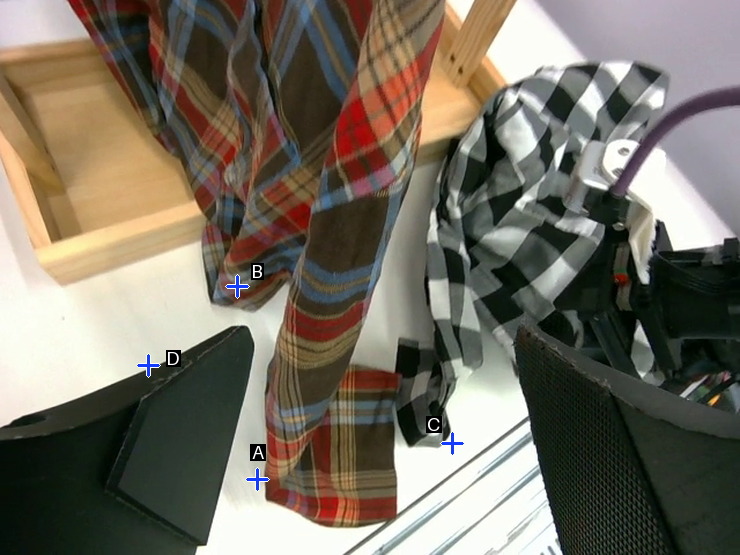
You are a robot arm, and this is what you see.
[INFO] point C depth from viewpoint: 17.6 inches
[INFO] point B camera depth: 13.8 inches
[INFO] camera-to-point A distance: 15.3 inches
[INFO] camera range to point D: 15.8 inches
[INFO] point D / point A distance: 5.5 inches
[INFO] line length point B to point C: 10.3 inches
